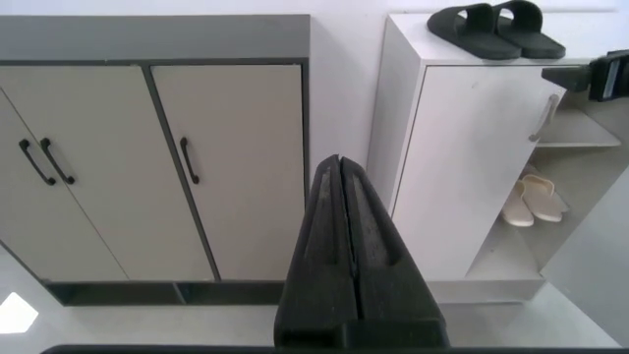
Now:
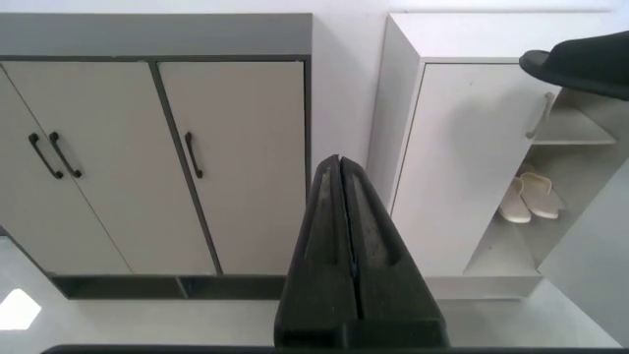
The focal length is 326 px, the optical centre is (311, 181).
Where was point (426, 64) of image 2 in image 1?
[427, 66]
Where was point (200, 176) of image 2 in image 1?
[196, 182]
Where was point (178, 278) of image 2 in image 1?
[175, 284]
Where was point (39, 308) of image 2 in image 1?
[36, 313]
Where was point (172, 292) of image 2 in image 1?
[169, 298]
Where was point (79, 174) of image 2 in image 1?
[72, 180]
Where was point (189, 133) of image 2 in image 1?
[184, 138]
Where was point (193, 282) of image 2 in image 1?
[190, 288]
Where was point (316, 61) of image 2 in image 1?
[314, 64]
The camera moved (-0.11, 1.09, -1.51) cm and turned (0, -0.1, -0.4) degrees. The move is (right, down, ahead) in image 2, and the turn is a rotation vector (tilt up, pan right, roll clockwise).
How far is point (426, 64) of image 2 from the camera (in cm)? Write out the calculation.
In image 1: (427, 66)
Lens distortion: small
Without the rotation = (427, 66) rotated by (0, 0.1, 0.4) degrees = (428, 67)
Shift in y = 67 - 64 = 3 px, too small to triangulate
Depth by eye ≈ 52.6 cm
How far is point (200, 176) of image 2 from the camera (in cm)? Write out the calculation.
In image 1: (196, 182)
Lens distortion: small
Without the rotation = (196, 182) rotated by (0, 0.1, 0.4) degrees = (197, 181)
Shift in y = 181 - 176 = 5 px, too small to triangulate
Depth by eye ≈ 67.0 cm
